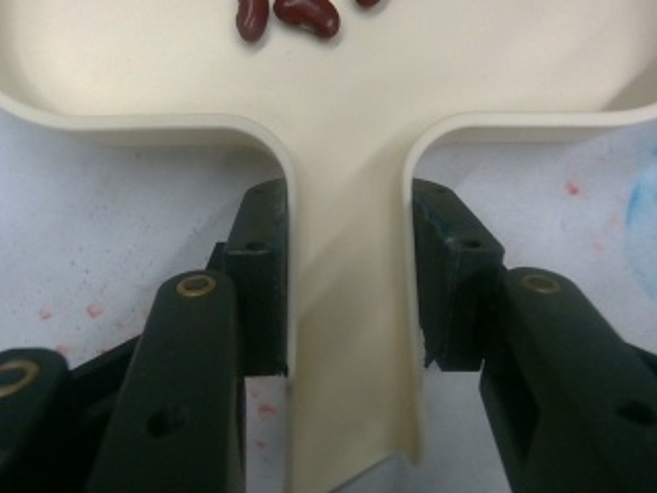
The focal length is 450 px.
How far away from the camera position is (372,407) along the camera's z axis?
0.10 m

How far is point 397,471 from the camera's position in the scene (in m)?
0.10

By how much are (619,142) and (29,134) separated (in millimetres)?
149

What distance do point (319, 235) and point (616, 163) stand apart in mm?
77

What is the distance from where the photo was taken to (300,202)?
0.10m

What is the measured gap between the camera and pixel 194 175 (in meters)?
0.11

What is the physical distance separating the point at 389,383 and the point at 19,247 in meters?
0.10

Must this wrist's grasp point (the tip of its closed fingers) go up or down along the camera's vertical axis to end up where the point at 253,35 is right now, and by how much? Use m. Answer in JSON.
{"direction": "up", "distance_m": 0.045}

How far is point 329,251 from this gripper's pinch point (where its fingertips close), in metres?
0.01

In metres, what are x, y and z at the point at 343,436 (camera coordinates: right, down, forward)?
(0.003, 0.041, 0.095)

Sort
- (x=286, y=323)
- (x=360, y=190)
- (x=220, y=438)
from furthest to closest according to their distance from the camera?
(x=360, y=190), (x=286, y=323), (x=220, y=438)

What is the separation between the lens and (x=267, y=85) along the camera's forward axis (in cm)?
10.6

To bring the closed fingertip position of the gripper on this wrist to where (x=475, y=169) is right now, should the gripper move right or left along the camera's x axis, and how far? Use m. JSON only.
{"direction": "right", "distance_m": 0.033}

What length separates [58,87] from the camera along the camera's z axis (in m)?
0.11

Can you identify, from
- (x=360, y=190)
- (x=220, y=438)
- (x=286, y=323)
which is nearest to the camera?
(x=220, y=438)

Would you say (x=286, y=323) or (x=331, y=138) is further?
(x=331, y=138)

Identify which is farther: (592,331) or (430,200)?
(430,200)

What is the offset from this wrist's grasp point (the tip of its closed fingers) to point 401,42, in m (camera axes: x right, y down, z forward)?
(0.014, -0.045, 0.000)

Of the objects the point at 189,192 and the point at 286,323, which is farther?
the point at 189,192

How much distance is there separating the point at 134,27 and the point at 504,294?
104 mm

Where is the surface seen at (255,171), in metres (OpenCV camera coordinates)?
(-0.017, -0.018, 0.104)

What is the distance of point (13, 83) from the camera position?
0.10 meters

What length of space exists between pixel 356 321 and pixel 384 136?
43 millimetres

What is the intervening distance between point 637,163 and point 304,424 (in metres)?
0.10

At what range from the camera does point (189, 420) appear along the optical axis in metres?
0.05

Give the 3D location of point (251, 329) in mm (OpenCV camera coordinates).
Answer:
(-13, 14, 75)

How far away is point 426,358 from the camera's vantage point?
9.4 cm
